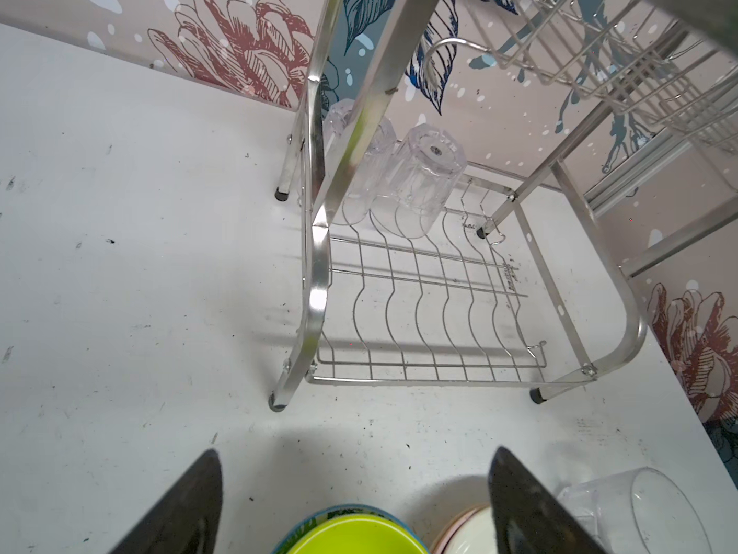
**From this vantage point, how far off is the point at (119, 328), in millimeters?**
about 286mm

**the depth at the point at (399, 152), in millimeters?**
about 350mm

**Does the point at (101, 422) appear deeper in the image than the point at (197, 293)? True or false?**
false

**distance camera the point at (483, 415)
(in millimeters)**
about 396mm

**the depth at the point at (299, 74), in millimeters?**
about 515mm

**camera to the point at (466, 267) distance pls
(in millimeters)**
about 506mm

**Give an estimate of the distance between the point at (299, 74) and the point at (466, 267). (in millimeters)**
about 365mm

